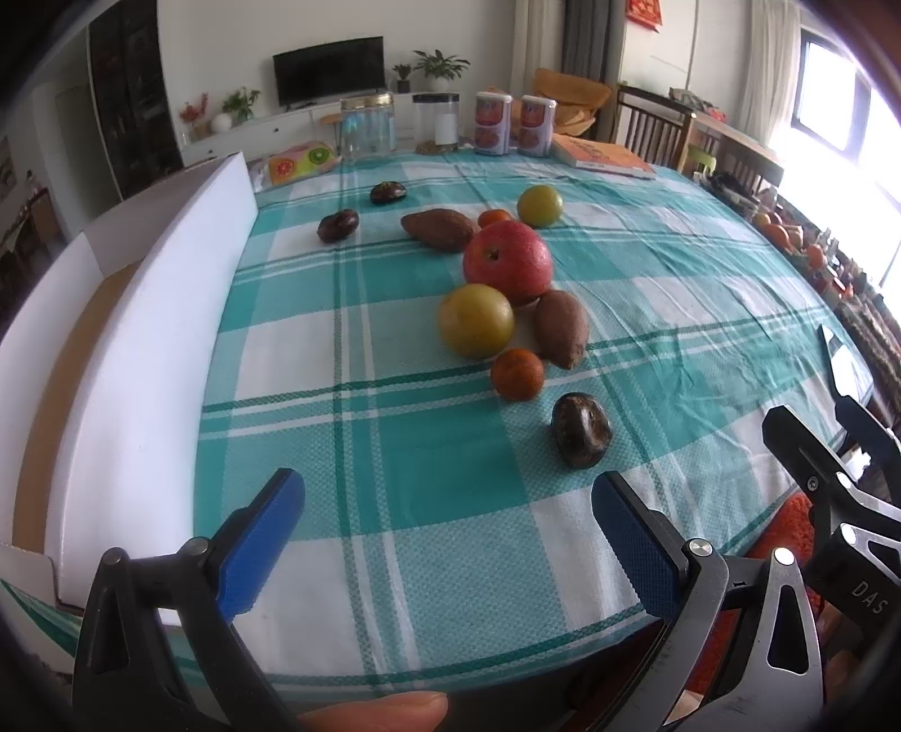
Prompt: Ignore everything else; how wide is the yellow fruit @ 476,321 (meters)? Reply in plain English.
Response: Side to side, the width of the yellow fruit @ 476,321 is about 0.049 meters.

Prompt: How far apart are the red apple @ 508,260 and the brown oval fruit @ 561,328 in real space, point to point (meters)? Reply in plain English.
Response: In the real scene, the red apple @ 508,260 and the brown oval fruit @ 561,328 are separated by 0.059 meters, point to point.

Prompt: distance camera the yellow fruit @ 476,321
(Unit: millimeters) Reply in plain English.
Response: The range from the camera to the yellow fruit @ 476,321 is 207 millimeters.

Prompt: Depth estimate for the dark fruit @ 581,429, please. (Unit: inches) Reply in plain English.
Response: Relative to the camera, the dark fruit @ 581,429 sits at a depth of 6.6 inches.

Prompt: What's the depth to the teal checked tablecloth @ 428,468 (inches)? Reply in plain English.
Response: Looking through the camera, the teal checked tablecloth @ 428,468 is about 7.4 inches away.

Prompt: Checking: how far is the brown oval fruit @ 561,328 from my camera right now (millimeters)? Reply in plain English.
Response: The z-distance from the camera to the brown oval fruit @ 561,328 is 209 millimeters.

